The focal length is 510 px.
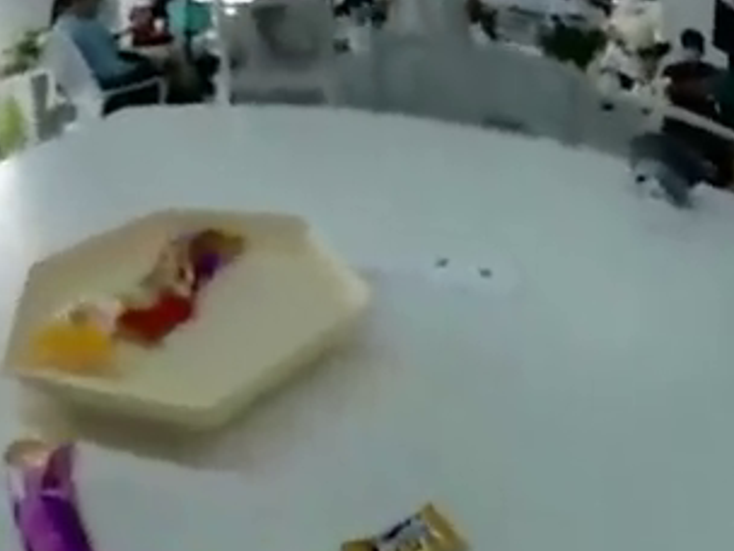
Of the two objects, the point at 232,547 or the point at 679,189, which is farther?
the point at 679,189

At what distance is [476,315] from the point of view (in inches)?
12.83

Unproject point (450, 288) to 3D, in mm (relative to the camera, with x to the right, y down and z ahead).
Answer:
(58, 9, 352)

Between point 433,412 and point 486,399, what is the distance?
3.1 cm

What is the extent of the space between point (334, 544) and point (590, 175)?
65.9cm

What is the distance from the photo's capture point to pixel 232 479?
197mm

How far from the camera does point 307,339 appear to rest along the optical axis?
233mm

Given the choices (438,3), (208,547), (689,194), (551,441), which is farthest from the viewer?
(438,3)

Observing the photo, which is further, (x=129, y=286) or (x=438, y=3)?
(x=438, y=3)

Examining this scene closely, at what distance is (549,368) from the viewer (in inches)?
11.14

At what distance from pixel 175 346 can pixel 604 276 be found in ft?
1.102

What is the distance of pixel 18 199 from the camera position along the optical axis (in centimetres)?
49.3

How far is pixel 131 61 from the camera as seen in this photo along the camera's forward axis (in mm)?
2015

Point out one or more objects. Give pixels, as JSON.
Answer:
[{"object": "hexagonal tray", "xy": [276, 349]}]

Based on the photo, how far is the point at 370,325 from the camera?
12.07 inches

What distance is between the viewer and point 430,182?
563 millimetres

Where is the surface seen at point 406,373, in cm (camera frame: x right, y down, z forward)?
(2.1, 5.2, 26.9)

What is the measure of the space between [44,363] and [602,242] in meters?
0.466
